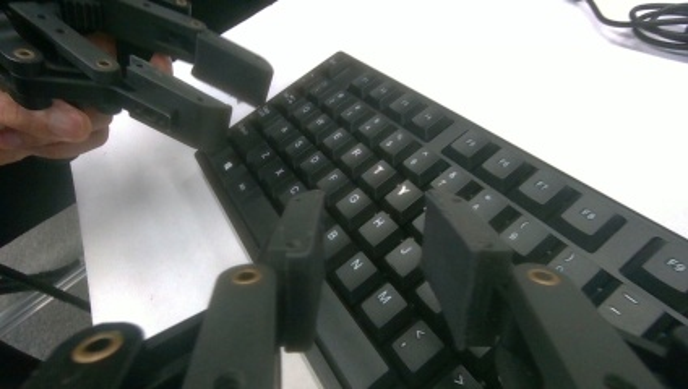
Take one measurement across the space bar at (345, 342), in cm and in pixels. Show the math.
Physical span: about 1.6 cm
Opposite edges: (327, 356), (361, 331)
Span in pixels = sqrt((361 - 327)^2 + (356 - 331)^2) = 42 px
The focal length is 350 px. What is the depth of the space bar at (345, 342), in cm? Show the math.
Depth = focal length * physical span / span in pixels = 350 * 1.6 / 42 = 13.3 cm
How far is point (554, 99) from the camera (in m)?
0.197
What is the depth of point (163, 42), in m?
0.185
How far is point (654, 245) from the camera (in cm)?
11.9
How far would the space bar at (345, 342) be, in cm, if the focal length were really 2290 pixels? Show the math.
Depth = focal length * physical span / span in pixels = 2290 * 1.6 / 42 = 87.2 cm
